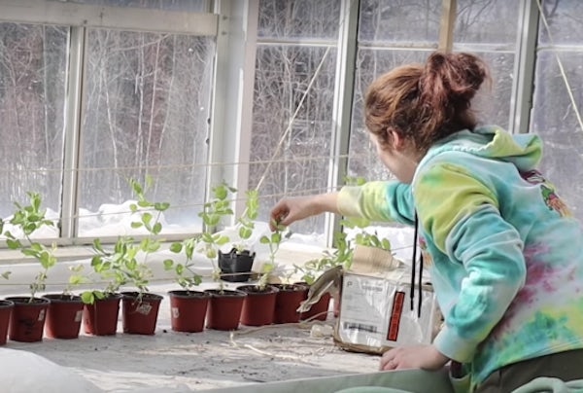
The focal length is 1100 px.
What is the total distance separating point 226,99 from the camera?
6723 mm

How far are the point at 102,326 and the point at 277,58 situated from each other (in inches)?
112

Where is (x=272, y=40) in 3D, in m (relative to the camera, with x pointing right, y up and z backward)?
(-0.11, 0.92, -6.50)

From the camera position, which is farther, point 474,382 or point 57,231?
point 57,231

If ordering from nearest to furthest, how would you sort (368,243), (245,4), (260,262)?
(368,243)
(260,262)
(245,4)

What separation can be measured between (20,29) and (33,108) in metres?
0.42

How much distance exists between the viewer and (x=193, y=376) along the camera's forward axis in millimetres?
3539

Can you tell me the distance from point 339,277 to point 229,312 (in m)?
0.57

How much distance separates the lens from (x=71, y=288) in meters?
4.64

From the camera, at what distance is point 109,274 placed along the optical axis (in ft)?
13.0

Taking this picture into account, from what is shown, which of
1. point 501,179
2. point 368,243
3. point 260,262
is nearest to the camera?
point 501,179

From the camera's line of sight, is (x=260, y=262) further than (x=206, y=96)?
No

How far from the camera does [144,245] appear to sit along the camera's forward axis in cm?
405

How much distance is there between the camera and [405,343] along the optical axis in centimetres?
382

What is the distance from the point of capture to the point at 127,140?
6293 mm

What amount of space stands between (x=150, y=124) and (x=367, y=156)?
128 cm

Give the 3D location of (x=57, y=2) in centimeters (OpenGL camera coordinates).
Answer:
(-123, 102, -577)

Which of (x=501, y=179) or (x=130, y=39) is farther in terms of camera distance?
(x=130, y=39)

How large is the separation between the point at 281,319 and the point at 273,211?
218cm

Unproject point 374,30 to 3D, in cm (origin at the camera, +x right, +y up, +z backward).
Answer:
(47, 93, -618)

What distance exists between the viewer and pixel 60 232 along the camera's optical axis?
19.7 feet

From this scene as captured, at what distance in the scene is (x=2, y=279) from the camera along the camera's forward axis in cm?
472

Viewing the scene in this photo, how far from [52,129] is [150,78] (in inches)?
27.1
